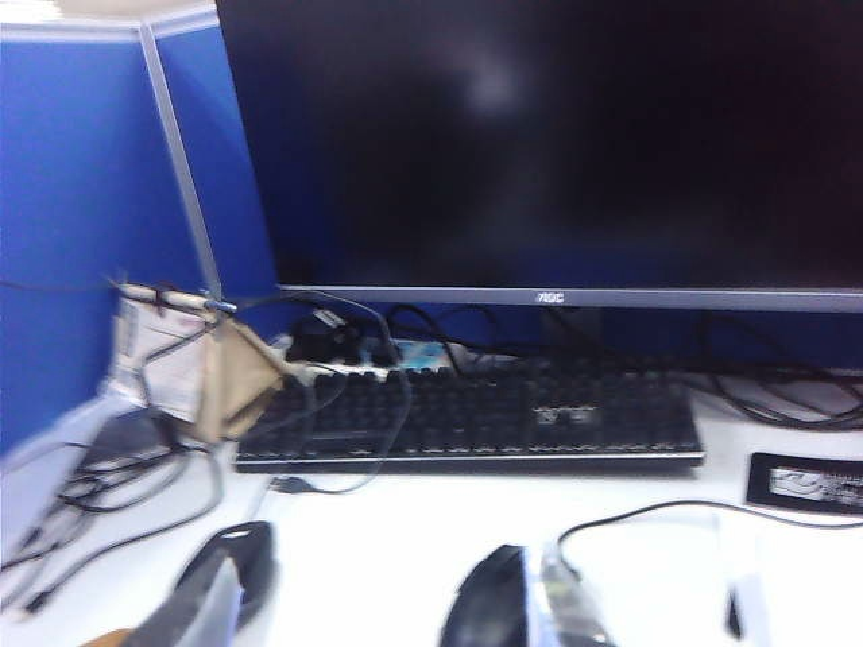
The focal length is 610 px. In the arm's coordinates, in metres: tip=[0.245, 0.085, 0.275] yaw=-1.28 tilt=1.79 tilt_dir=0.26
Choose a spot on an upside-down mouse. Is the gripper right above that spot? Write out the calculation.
Upside-down mouse: pixel (250, 553)
Spot straight below the gripper: below the image
Gap right in the image ~ -0.159 m
Gap up in the image ~ 0.284 m
Image right, in the arm's axes = (cos(yaw), sin(yaw)) = (cos(-1.28), sin(-1.28)) = (0.287, -0.958)
Image up, in the arm's axes = (-sin(yaw), cos(yaw)) = (0.958, 0.287)
Move = gap right * image right + gap up * image up = -0.159 * (0.287, -0.958) + 0.284 * (0.958, 0.287) = (0.226, 0.234) m
Goal = tip + move = (0.245, 0.085) + (0.226, 0.234) = (0.471, 0.319) m
Distance to move = sqrt(0.226**2 + 0.234**2) = 0.325 m
Lined up (within 0.02 m)? 0.325 >= 0.02, so no
